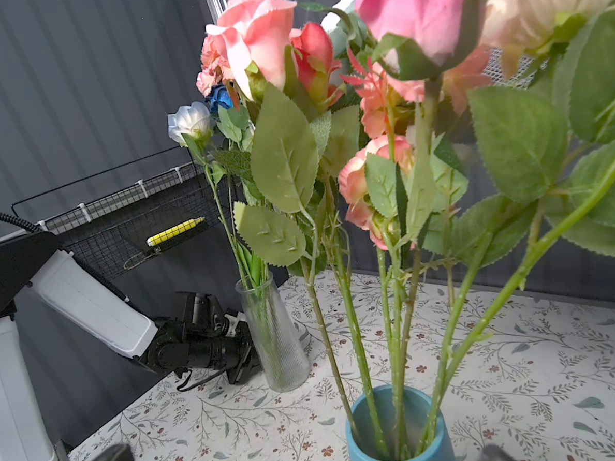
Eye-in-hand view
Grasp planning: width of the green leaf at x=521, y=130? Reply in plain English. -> The green leaf at x=521, y=130 is roughly 35 mm across.
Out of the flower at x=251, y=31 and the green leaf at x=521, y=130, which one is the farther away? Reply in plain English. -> Out of the flower at x=251, y=31 and the green leaf at x=521, y=130, the one further from the camera is the flower.
